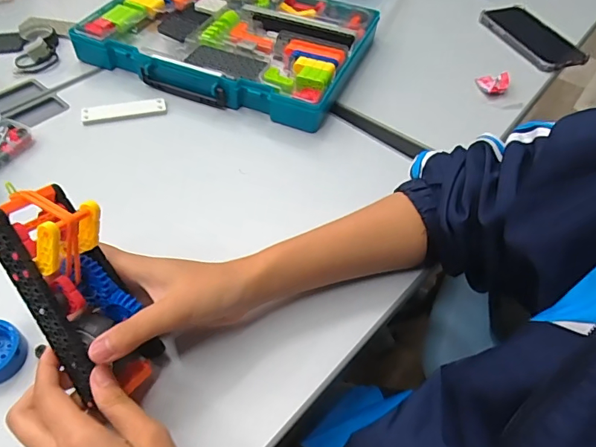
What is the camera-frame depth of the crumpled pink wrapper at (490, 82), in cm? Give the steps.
Opposite edges: (476, 85), (510, 77)
Real span across the view ≈ 4.7 cm
Apparent span = √((510 − 476)² + (85 − 77)²) = 35 px
Focal length ≈ 440 px
Depth = focal length × real span / apparent span = 440 × 4.7 / 35 = 59.1 cm
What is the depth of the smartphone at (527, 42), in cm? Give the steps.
Opposite edges: (480, 15), (588, 58)
Real span across the view ≈ 17.8 cm
Apparent span = √((588 − 480)² + (58 − 15)²) = 116 px
Depth = focal length × real span / apparent span = 440 × 17.8 / 116 = 67.5 cm
